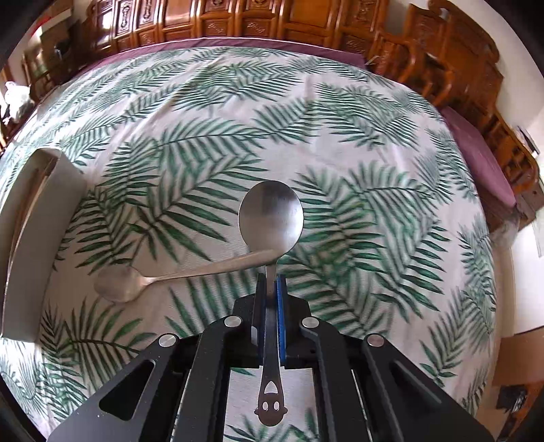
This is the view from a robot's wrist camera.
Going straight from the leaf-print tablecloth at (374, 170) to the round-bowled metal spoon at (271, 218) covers 136 millimeters.
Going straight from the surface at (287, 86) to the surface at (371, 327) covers 311 millimeters.
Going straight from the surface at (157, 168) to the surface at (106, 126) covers 156 millimeters.
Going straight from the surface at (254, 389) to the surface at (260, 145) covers 206 millimeters.
